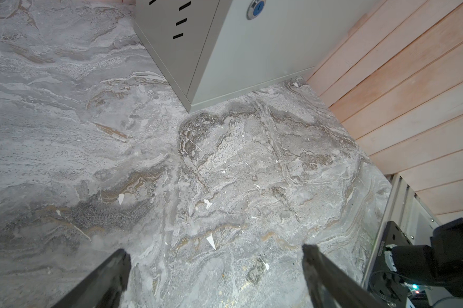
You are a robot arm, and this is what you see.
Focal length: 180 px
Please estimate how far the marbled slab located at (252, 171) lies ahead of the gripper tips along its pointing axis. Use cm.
21.9cm

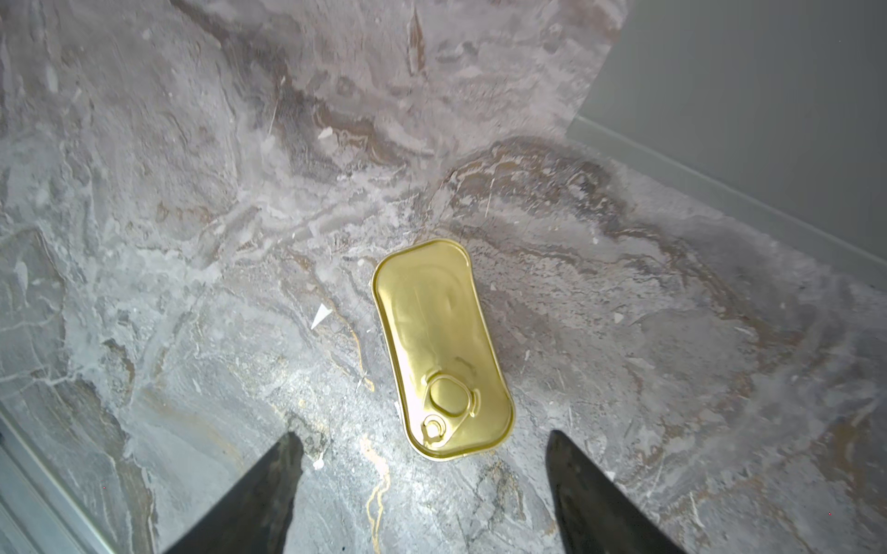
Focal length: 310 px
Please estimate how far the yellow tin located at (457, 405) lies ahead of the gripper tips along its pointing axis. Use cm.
4.8cm

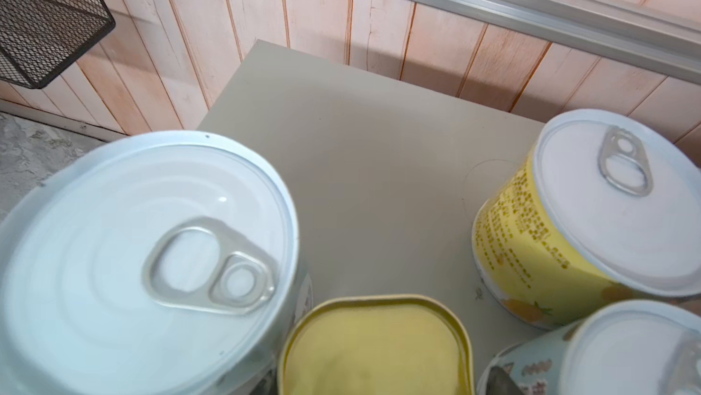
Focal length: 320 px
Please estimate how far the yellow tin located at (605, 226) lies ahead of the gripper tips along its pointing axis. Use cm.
3.4cm

